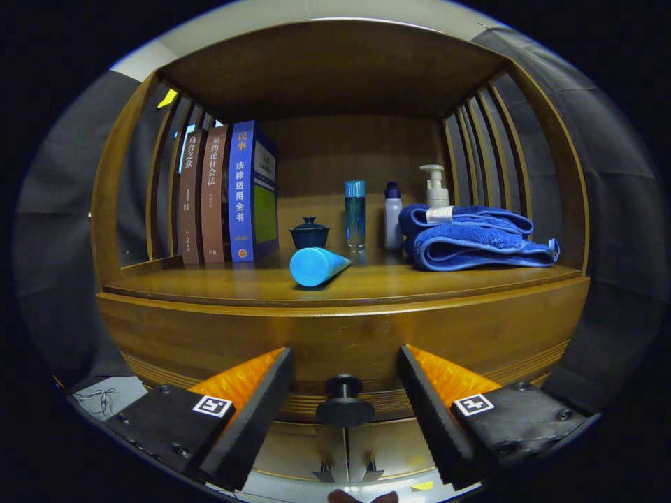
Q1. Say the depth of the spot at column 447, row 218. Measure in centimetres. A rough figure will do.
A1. The camera is 23 cm from the spot at column 447, row 218.

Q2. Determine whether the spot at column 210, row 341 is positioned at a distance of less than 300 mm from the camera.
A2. Yes.

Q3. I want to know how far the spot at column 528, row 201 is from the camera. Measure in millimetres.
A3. It's 243 mm away.

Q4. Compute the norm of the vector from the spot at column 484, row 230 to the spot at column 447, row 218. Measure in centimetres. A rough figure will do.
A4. Around 4 cm.

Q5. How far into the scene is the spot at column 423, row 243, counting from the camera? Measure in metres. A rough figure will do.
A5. Close to 0.21 m.

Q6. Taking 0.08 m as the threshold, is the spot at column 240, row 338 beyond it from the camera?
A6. Yes.

